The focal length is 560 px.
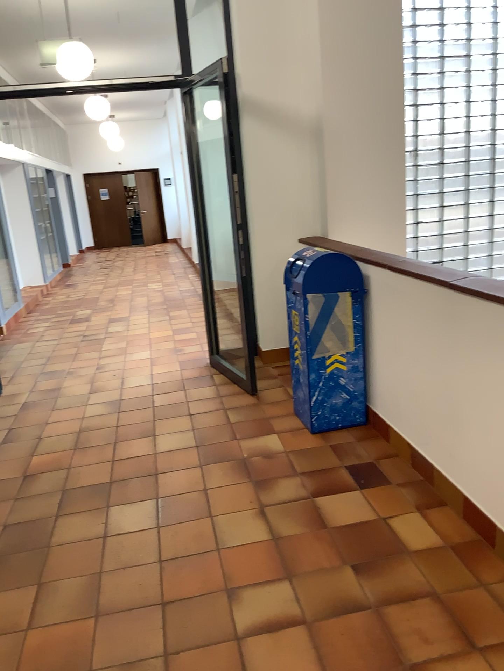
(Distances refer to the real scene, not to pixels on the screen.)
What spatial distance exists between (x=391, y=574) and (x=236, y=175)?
8.62 ft

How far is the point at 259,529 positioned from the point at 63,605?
0.86m

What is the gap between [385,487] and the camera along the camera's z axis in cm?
275

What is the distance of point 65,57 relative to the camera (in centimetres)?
429

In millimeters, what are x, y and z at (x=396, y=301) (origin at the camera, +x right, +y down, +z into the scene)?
(787, -144, 3018)

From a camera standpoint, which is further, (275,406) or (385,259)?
(275,406)

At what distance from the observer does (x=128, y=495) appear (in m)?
2.87

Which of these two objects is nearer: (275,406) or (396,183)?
(275,406)

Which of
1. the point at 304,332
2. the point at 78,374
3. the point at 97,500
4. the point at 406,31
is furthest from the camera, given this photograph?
the point at 78,374

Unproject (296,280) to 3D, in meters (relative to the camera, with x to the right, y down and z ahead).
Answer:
(0.27, -0.28, 3.28)

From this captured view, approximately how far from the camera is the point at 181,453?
328 cm

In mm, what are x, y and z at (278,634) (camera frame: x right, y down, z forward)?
(94, 1052, 1916)

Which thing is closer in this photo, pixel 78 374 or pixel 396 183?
pixel 396 183

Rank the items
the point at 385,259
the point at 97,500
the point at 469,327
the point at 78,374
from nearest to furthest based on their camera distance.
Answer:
the point at 469,327
the point at 97,500
the point at 385,259
the point at 78,374

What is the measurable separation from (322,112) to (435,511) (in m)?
3.09

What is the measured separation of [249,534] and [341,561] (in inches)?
17.1

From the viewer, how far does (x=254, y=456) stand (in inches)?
125

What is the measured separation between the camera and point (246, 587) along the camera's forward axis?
7.04 ft

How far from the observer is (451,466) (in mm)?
2582

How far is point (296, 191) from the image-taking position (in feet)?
14.8

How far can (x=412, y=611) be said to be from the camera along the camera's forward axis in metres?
1.96

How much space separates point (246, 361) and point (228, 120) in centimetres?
188

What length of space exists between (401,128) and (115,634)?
3878 mm
